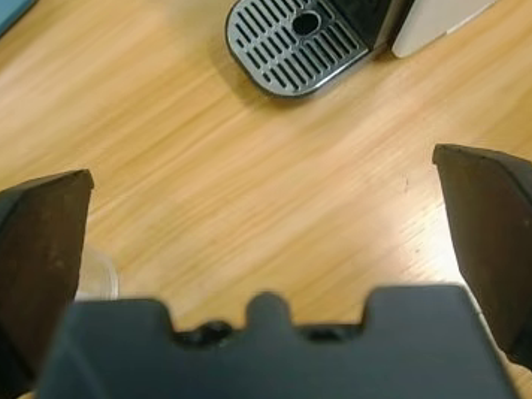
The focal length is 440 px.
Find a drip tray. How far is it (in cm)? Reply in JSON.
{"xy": [290, 39], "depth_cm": 29.6}
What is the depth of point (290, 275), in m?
0.291
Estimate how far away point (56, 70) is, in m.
0.321
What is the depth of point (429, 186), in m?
0.300
